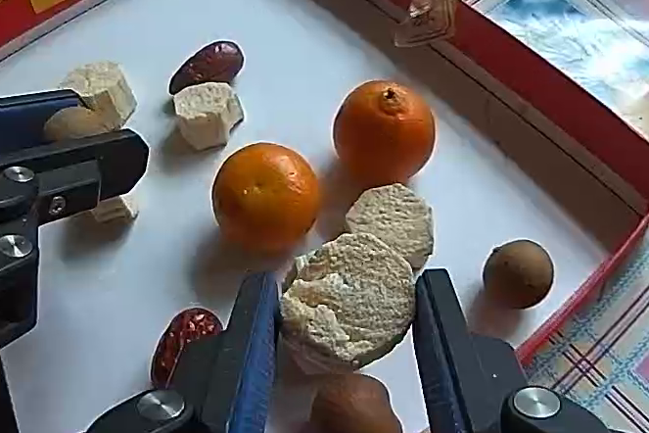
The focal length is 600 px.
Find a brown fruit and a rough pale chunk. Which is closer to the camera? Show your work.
Brown fruit: pixel (354, 416), depth ≈ 14.1 cm
Rough pale chunk: pixel (208, 107), depth ≈ 21.5 cm
Depths: 14.1 < 21.5
Closer to the camera: brown fruit
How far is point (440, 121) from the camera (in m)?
0.23
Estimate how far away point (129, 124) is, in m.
0.23
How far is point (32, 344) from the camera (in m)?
0.17
